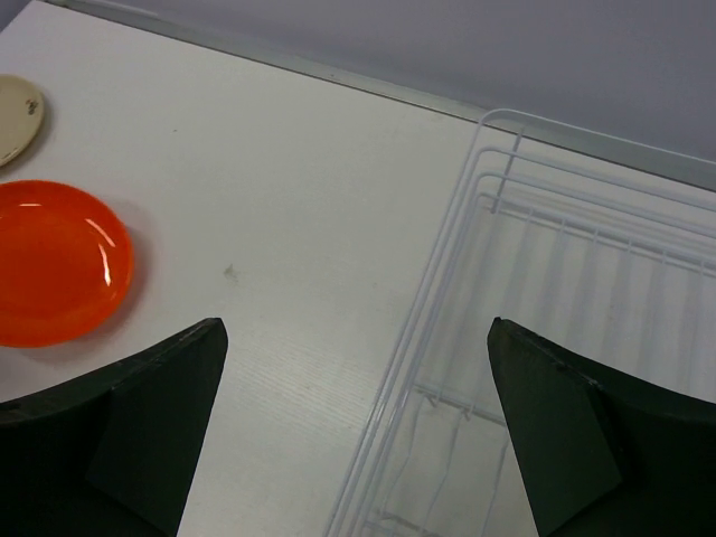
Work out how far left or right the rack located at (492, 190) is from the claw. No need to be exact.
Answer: 138 millimetres to the right.
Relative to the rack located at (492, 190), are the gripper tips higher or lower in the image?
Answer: Lower.
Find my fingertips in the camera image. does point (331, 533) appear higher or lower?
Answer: Lower.
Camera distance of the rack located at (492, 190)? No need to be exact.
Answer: ~445 millimetres.
